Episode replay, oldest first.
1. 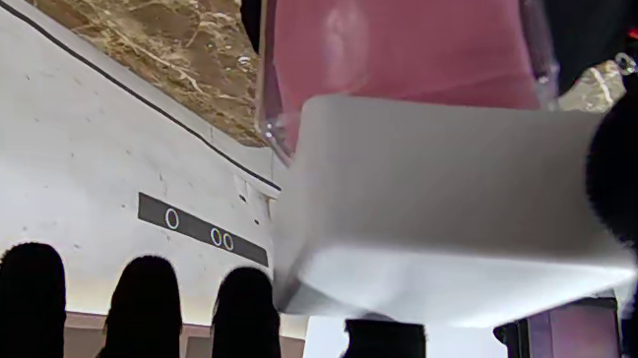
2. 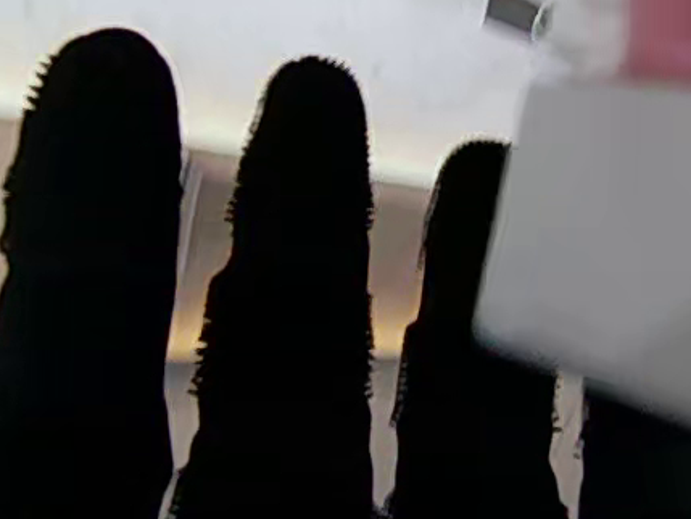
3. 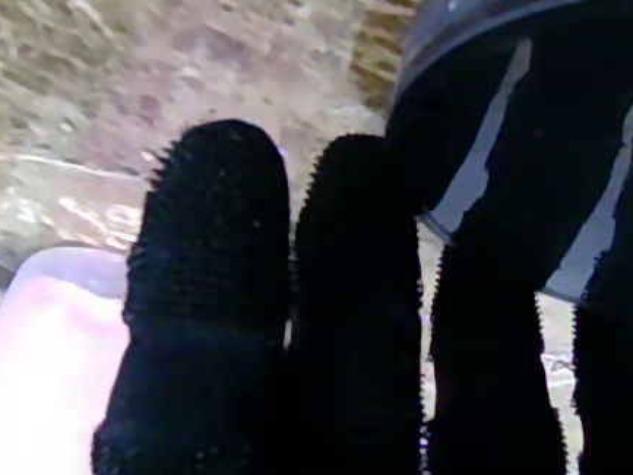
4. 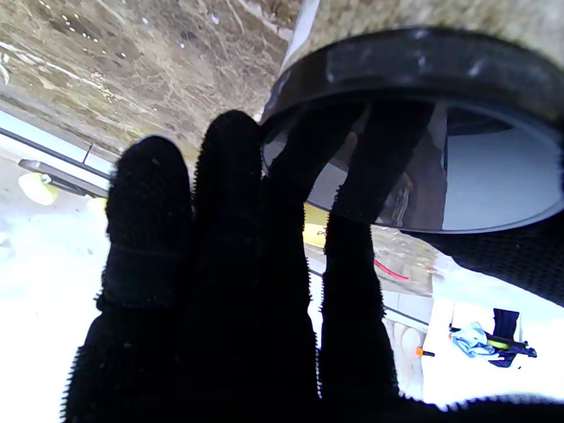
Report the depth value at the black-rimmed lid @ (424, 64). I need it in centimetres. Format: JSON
{"value_cm": 6.6}
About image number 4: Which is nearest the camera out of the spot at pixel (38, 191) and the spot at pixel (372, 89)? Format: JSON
{"value": "spot at pixel (372, 89)"}
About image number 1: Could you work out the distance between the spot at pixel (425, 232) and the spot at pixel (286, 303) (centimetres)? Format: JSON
{"value_cm": 4.4}
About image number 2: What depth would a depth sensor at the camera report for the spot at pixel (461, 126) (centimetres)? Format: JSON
{"value_cm": 61.4}
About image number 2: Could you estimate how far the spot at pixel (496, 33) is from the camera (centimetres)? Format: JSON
{"value_cm": 62.4}
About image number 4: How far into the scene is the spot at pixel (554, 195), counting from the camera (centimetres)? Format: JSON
{"value_cm": 8.4}
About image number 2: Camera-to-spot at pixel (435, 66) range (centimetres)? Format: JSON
{"value_cm": 59.3}
